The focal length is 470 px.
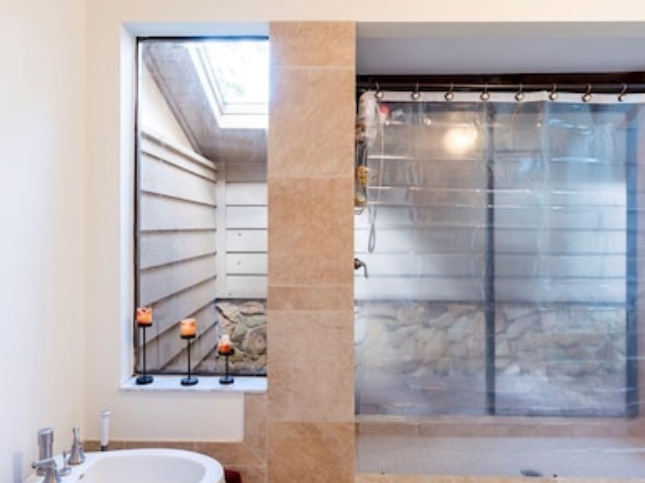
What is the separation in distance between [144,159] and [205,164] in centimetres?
26

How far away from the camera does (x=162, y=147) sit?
207 centimetres

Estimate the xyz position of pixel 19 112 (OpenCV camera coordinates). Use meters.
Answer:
(-0.97, -0.41, 1.45)

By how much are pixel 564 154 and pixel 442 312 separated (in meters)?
0.95

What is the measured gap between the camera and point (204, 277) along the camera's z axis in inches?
82.5

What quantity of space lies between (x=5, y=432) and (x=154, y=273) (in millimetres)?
786

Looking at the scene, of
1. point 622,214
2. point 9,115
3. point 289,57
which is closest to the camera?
point 9,115

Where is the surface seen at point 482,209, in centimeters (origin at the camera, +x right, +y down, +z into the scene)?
(77, -16, 231)

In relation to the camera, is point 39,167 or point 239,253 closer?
point 39,167

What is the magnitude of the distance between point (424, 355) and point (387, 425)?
1.29 feet

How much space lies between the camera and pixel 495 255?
7.72ft

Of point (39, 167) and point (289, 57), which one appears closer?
point (39, 167)

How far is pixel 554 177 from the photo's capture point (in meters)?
2.28

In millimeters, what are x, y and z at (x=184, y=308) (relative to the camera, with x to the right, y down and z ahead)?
(-614, 296, 2075)

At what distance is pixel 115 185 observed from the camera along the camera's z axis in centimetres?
188

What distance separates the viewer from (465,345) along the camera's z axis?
7.96 ft

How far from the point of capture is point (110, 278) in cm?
189

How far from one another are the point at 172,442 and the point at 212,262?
741mm

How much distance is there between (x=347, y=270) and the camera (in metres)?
1.87

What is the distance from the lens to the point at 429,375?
2346 millimetres

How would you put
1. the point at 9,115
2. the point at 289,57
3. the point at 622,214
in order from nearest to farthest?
the point at 9,115 < the point at 289,57 < the point at 622,214

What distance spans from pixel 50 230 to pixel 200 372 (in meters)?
0.83
